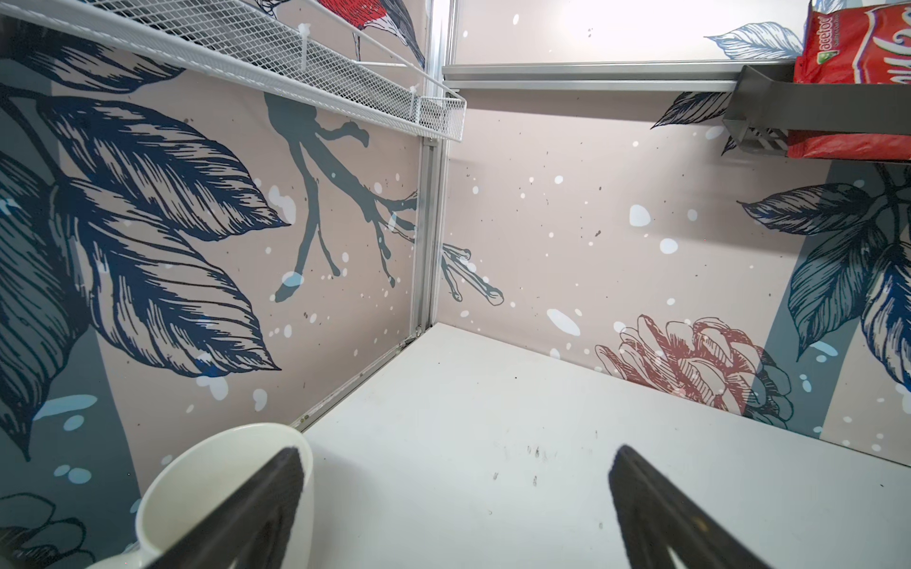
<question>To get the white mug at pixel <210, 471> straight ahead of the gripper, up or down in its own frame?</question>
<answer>down</answer>
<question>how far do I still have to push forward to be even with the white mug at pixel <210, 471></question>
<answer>approx. 0.062 m</answer>
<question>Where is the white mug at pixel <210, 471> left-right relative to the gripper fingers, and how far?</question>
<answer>left 0.148 m</answer>
